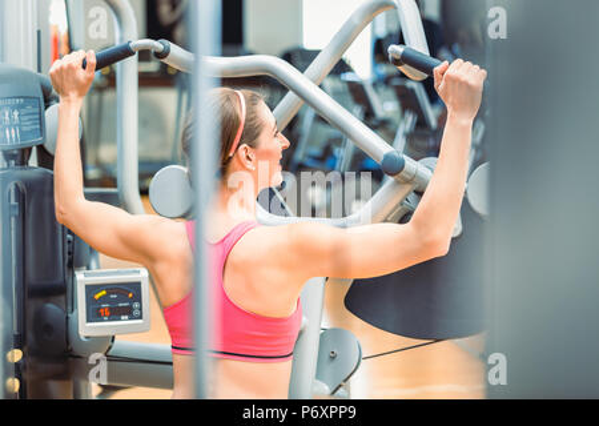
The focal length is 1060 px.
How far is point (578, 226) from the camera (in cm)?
231.1
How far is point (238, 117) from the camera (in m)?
2.240
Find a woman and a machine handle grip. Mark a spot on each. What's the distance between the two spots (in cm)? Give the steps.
Woman: at (246, 244), depth ≈ 224.9 cm
Machine handle grip: at (411, 59), depth ≈ 227.4 cm
Offset in the image plane ≈ 53.1 cm
Depth offset = 227.4 − 224.9 = 2.5 cm
Total distance = √(offset in the image plane² + depth offset²) = √(53.1² + 2.5²) = 53.2 cm
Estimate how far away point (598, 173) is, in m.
2.305
